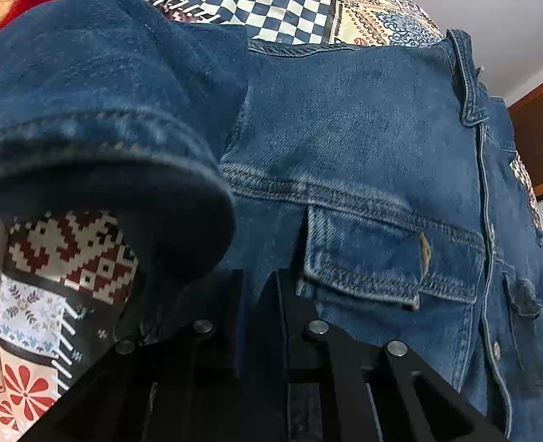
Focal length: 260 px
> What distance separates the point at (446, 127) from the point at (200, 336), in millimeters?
215
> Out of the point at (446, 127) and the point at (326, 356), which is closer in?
point at (326, 356)
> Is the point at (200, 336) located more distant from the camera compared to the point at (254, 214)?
no
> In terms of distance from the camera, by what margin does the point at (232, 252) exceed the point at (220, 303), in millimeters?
26
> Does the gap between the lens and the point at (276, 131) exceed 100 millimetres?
yes
